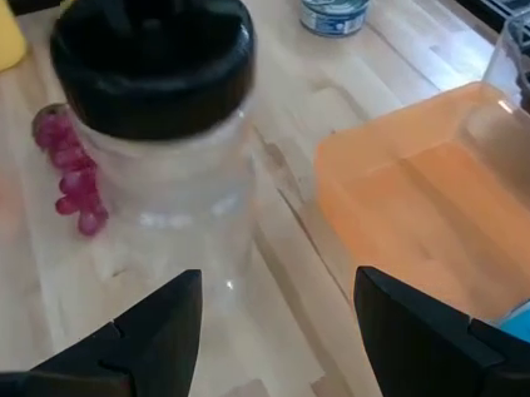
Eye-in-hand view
<question>If the robot shifts sideways to the camera's right, does it go toward or away from the jar lid?</question>
<answer>away from</answer>
<question>Which way should I slide the crop box to centre the jar lid, right or left?</question>
<answer>left</answer>
